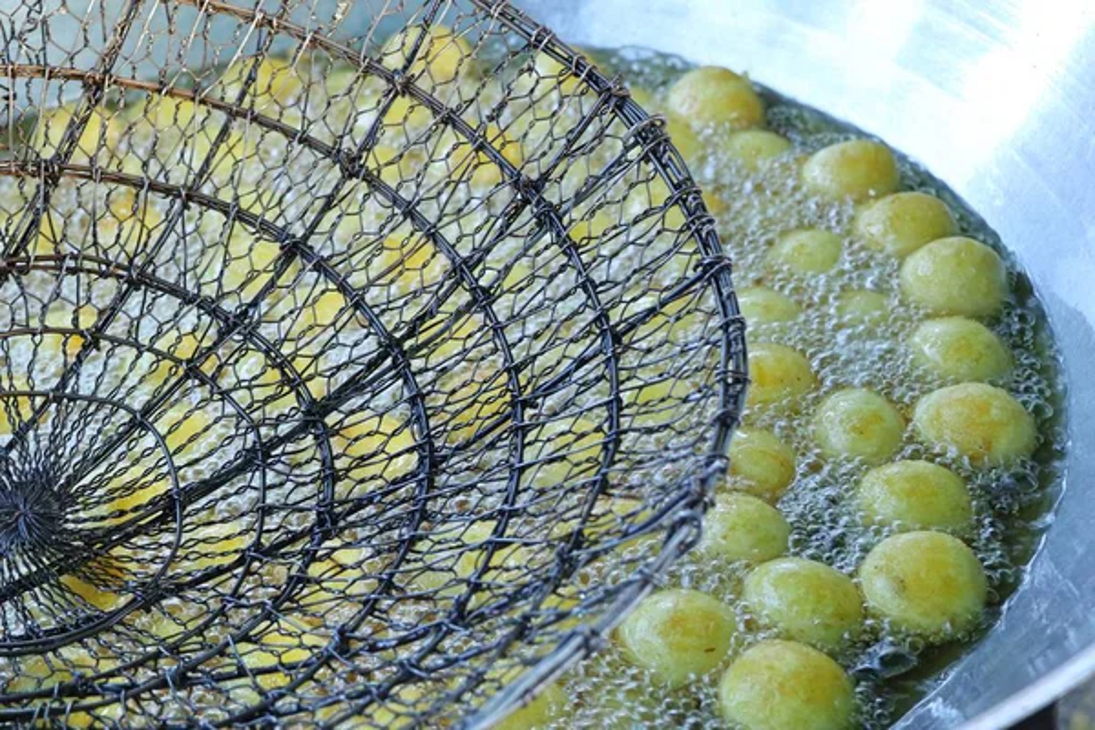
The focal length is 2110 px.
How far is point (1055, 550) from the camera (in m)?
0.578
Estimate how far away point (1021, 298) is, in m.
0.664
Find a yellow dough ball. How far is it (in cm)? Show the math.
Position in the image: (924, 584)
Endpoints: (860, 566), (984, 601)
Size in pixels = √((984 - 860)² + (601 - 566)²) = 129 px
Physical size ≈ 3.4 cm
Depth = focal length · physical size / size in pixels = 2110 · 3.4 / 129 = 55.6 cm
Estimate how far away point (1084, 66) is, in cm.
68.1
